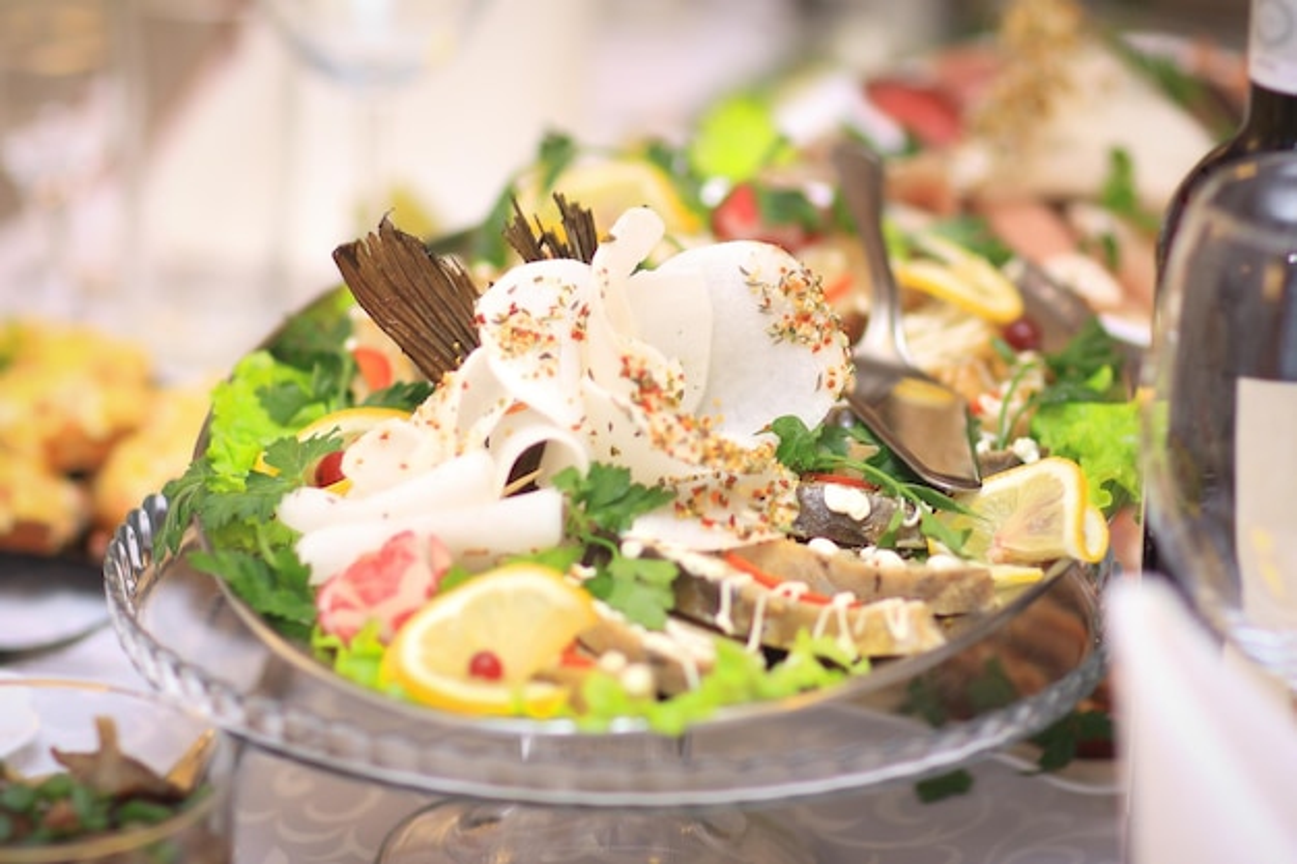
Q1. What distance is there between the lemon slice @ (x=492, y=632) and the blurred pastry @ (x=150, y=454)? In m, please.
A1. 0.402 metres

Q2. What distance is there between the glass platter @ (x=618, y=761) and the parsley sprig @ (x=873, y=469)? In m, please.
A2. 0.186 metres

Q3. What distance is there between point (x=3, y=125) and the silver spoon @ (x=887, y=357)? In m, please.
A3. 0.555 metres

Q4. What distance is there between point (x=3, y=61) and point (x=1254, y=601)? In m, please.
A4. 0.797 metres

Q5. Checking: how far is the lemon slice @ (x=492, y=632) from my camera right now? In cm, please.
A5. 76.0 centimetres

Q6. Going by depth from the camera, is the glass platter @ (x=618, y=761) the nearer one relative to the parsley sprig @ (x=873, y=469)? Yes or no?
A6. Yes

